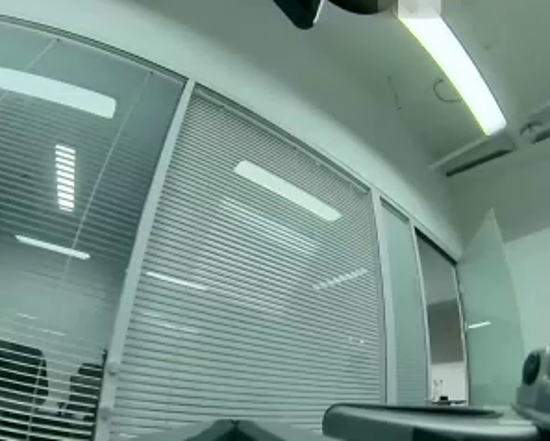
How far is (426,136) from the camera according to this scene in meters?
2.49

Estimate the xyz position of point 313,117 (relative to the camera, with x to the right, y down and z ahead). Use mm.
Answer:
(207, -544, 1502)

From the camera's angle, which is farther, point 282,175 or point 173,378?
point 282,175

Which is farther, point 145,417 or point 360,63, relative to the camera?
point 360,63

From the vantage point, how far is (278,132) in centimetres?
126.5

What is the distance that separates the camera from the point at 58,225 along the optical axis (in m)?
0.58

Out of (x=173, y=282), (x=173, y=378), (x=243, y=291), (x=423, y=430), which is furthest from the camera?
(x=243, y=291)

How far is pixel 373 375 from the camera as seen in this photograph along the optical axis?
1.01 meters

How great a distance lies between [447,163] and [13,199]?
10.445ft

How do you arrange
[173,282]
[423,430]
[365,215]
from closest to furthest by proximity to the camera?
[423,430] → [173,282] → [365,215]

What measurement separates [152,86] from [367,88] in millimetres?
1804

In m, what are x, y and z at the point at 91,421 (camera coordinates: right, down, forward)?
(-0.404, 0.429, 0.428)

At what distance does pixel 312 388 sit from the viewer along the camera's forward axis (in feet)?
2.66

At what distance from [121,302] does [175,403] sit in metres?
0.29

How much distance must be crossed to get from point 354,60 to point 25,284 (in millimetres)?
2376

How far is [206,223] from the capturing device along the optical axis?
851 millimetres

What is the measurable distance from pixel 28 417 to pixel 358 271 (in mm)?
1245

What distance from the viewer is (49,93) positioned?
0.70 meters

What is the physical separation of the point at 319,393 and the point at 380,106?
218.2 cm

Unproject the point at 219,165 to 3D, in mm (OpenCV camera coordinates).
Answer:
(-191, -196, 986)

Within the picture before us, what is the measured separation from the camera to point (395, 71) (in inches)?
82.94

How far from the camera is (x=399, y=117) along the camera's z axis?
2.39 metres

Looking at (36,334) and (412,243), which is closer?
(36,334)
